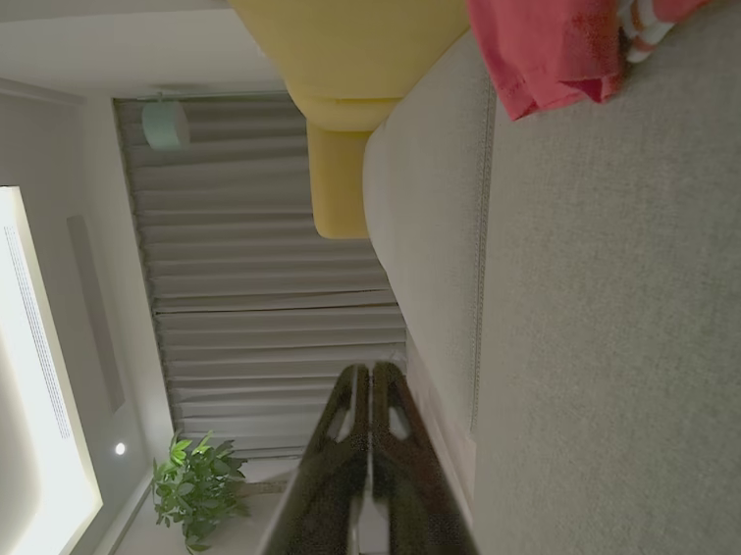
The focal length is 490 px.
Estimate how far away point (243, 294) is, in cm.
386.4
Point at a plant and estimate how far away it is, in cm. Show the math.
Location: (196, 479)
Opposite edges: (158, 520), (233, 456)
Apparent span = sqrt((233 - 158)**2 + (520 - 456)**2) = 99 px
Actual span ~ 68.7 cm
Distance from the camera = focal length * actual span / apparent span = 490 * 68.7 / 99 = 340.0 cm
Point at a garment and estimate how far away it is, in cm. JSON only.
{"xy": [563, 55], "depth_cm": 15.0}
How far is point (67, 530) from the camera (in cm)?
322.5
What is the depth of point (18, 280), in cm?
287.5
